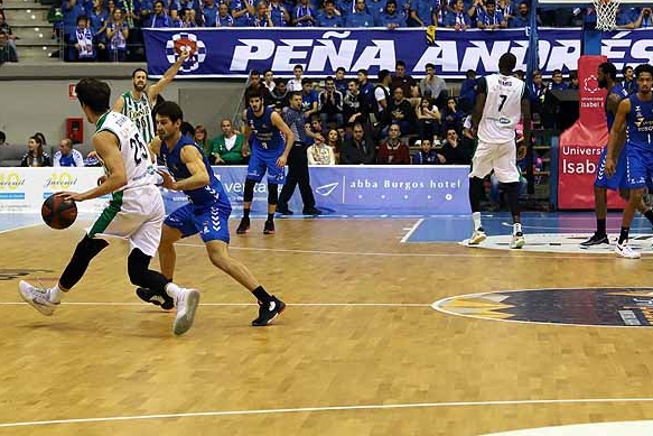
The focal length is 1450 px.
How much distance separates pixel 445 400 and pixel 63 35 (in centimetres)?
2262

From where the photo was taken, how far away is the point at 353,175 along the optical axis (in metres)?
24.4

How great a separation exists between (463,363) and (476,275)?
5140mm

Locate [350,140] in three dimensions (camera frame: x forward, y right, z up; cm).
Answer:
(2533, 41, 135)

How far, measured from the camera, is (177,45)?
27.3m

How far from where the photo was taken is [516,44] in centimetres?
2680

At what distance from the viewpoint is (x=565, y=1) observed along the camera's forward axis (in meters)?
25.1

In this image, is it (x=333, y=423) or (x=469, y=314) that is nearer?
(x=333, y=423)

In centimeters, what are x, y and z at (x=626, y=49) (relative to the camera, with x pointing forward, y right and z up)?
(2685, 548, 307)

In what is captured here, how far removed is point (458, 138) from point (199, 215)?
50.7 ft

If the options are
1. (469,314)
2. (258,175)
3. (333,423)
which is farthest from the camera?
(258,175)

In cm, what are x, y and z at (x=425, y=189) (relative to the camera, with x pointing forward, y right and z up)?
(2442, 165, 47)

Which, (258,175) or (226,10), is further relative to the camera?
(226,10)

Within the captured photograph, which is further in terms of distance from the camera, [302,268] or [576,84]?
[576,84]

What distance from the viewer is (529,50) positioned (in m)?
26.1

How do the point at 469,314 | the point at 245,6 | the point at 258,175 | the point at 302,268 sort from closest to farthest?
1. the point at 469,314
2. the point at 302,268
3. the point at 258,175
4. the point at 245,6

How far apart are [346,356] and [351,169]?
15402mm

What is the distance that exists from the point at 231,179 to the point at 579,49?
22.6ft

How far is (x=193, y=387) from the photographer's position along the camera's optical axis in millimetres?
8038

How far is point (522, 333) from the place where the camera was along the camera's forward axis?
10065 mm

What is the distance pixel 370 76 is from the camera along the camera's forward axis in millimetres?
27118

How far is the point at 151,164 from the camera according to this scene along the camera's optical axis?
1061cm

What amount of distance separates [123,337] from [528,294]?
12.6 feet
